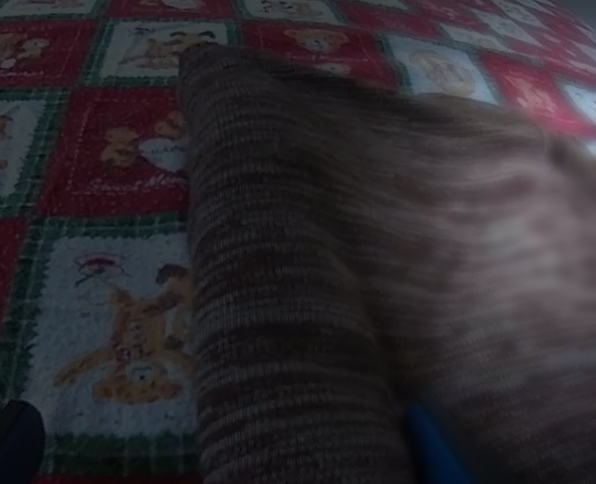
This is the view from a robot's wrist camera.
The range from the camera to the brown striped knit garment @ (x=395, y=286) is 143 millimetres.
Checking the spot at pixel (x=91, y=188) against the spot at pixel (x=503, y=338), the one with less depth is the spot at pixel (x=503, y=338).
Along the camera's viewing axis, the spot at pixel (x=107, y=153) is 197 millimetres out.
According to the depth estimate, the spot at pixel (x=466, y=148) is 193 millimetres from the camera.
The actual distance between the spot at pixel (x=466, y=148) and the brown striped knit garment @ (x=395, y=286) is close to 82 millimetres.
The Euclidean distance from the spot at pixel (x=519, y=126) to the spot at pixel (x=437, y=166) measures 58 millimetres.
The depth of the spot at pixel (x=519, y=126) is 205 millimetres.
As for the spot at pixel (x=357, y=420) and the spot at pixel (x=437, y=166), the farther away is the spot at pixel (x=437, y=166).
